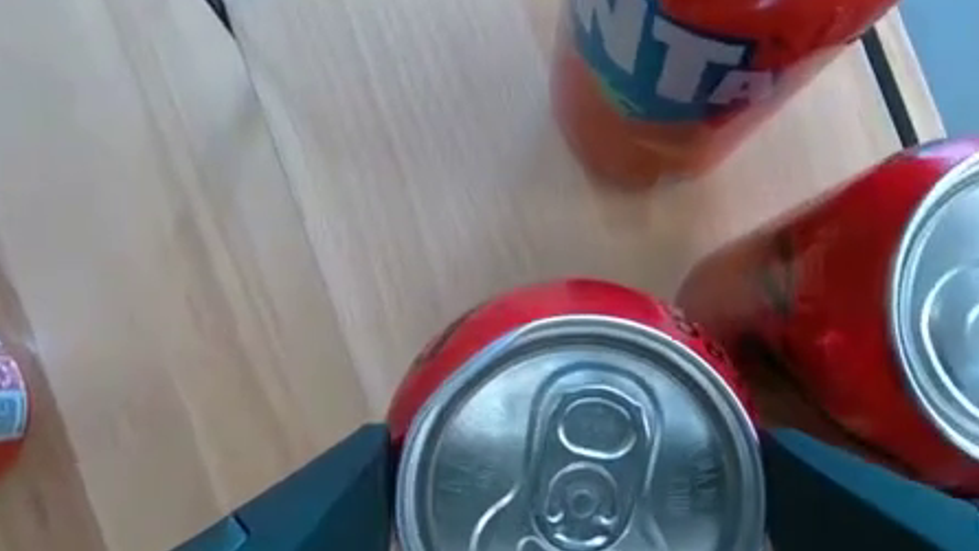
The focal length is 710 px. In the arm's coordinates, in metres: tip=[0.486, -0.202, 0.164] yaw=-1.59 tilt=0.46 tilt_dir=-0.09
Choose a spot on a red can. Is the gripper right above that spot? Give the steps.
Red can: at (578, 495)
Spot straight below the gripper: (597, 454)
Gap right in the image ≈ -0.003 m
Gap up in the image ≈ -0.005 m
Image right, in the arm's axes = (cos(yaw), sin(yaw)) = (cos(-1.59), sin(-1.59)) = (-0.019, -1.000)
Image up, in the arm's axes = (-sin(yaw), cos(yaw)) = (1.000, -0.019)
Move = gap right · image right + gap up · image up = -0.003 · (-0.019, -1.000) + (-0.005) · (1.000, -0.019) = (-0.005, 0.003) m
Target = tip + move = (0.486, -0.202) + (-0.005, 0.003) = (0.481, -0.199) m
Length of the move = √((-0.005)² + 0.003²) = 0.006 m
Lined up (within 0.02 m)? 0.006 < 0.02, so yes
